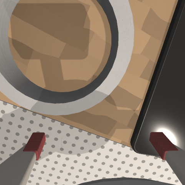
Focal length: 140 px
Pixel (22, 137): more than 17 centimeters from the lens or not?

no

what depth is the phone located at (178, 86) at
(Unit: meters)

I'd say 0.111 meters.

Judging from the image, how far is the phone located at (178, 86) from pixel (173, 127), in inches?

1.4 inches or so.

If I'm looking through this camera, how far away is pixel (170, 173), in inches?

5.8 inches, roughly.

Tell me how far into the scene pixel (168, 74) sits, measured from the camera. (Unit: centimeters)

About 10.8 centimeters from the camera.

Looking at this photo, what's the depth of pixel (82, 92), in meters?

0.105 meters.

